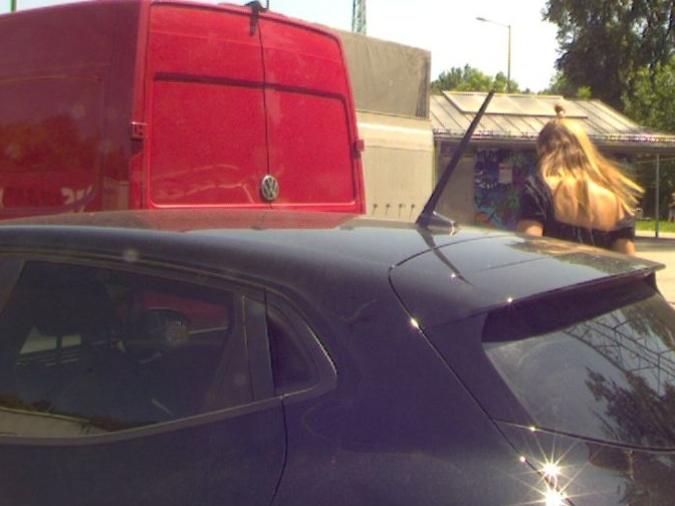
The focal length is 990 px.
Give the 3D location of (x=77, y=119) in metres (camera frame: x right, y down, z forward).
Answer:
(-1.34, -0.67, 5.26)

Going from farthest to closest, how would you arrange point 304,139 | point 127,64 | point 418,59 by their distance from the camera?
point 418,59
point 304,139
point 127,64

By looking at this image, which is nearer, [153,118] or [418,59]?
[153,118]

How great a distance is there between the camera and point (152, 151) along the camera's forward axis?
5061 mm

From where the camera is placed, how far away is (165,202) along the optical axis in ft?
16.8

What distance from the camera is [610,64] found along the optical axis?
62415 mm

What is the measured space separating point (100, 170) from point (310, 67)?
146 centimetres

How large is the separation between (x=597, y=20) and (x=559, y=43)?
284 cm

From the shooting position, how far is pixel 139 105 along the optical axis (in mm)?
5015

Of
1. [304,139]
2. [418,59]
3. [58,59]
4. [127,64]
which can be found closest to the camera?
[127,64]

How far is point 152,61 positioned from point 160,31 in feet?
0.57

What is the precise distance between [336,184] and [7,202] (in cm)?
186

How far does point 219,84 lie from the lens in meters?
5.36

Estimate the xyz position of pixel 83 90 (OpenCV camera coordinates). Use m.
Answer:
(-1.31, -0.81, 5.25)

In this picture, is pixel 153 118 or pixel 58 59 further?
pixel 58 59

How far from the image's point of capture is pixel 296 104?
578 centimetres

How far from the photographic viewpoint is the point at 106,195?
5055 mm

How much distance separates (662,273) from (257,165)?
3.55 m

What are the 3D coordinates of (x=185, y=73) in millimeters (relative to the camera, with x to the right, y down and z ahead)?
(-784, -900, 5193)

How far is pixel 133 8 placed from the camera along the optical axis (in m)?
5.11

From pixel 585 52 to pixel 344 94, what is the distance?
6282 centimetres

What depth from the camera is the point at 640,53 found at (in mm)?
60767

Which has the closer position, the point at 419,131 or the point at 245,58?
the point at 245,58
